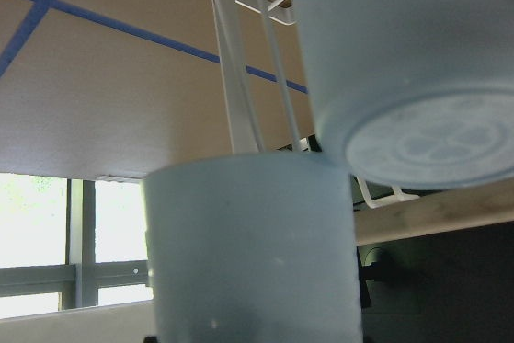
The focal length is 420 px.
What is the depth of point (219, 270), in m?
0.11
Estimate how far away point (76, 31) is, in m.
0.31
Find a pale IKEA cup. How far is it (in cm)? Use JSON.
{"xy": [251, 232], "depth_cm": 11.1}
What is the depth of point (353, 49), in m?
0.09
